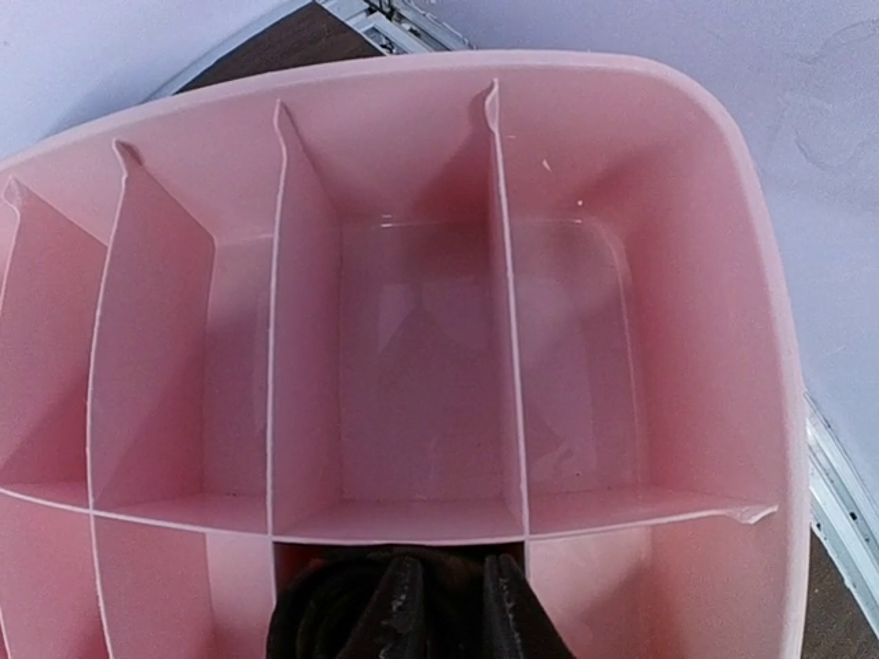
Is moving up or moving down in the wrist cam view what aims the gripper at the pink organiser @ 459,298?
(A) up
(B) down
(A) up
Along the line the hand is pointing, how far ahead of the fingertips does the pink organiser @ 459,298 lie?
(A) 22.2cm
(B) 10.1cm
(B) 10.1cm
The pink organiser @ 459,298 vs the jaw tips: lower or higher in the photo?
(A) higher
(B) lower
(A) higher
